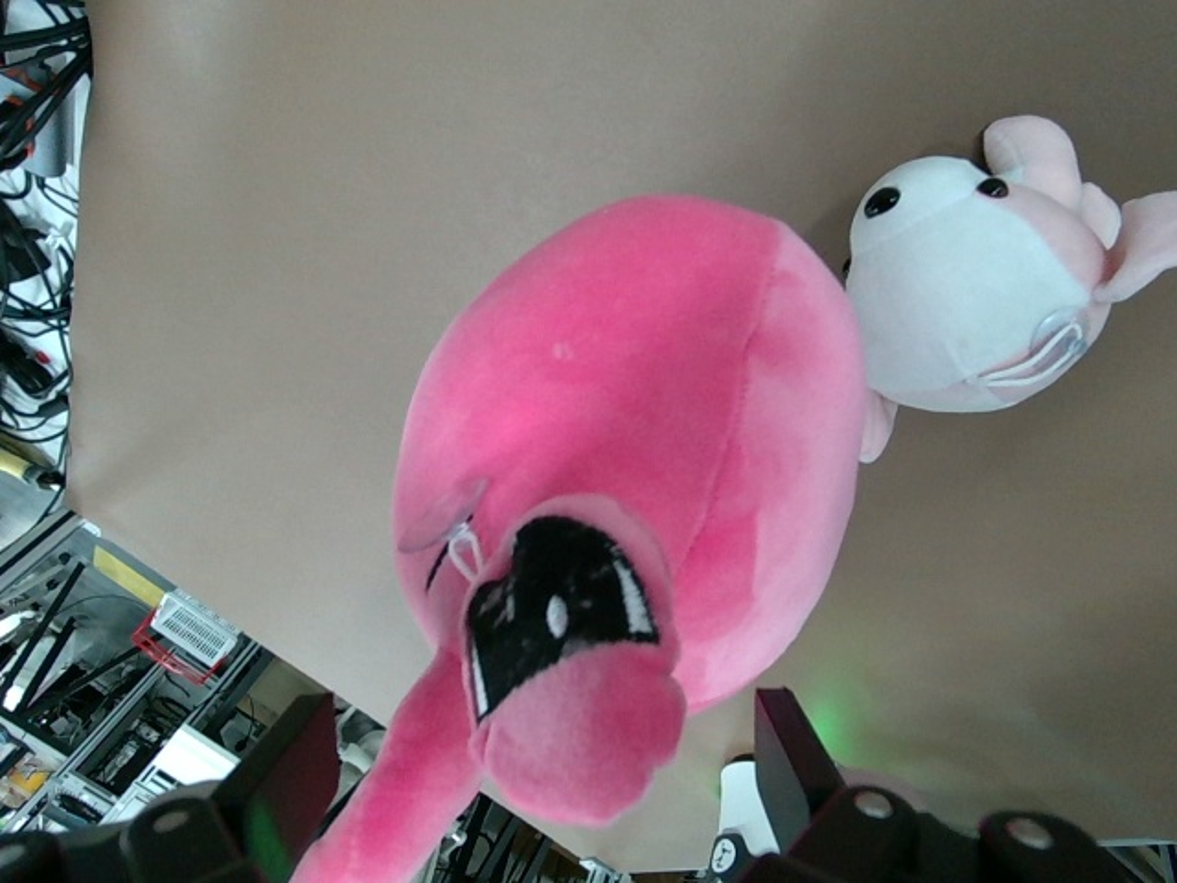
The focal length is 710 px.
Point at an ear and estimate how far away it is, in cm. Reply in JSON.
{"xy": [1027, 148], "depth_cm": 34.5}
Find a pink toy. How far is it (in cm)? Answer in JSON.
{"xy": [631, 446], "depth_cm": 15.5}
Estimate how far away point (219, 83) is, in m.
0.534
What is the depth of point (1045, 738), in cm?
66.2
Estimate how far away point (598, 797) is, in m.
0.112
